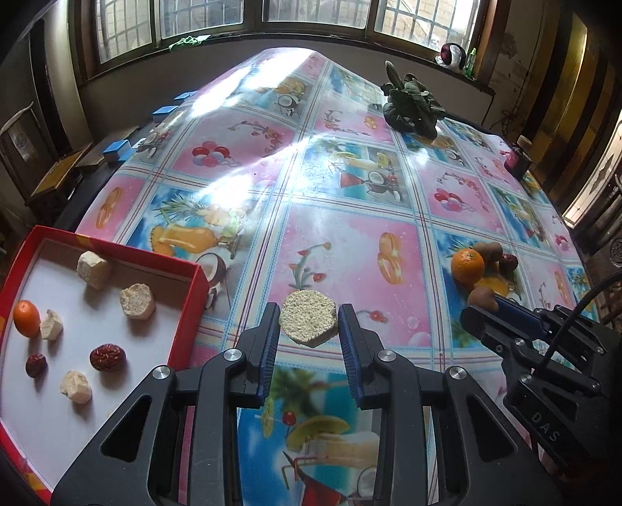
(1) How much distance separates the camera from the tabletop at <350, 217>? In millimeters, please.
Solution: 222
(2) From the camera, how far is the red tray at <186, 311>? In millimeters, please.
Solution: 126
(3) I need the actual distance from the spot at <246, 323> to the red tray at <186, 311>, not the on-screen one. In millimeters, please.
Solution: 45
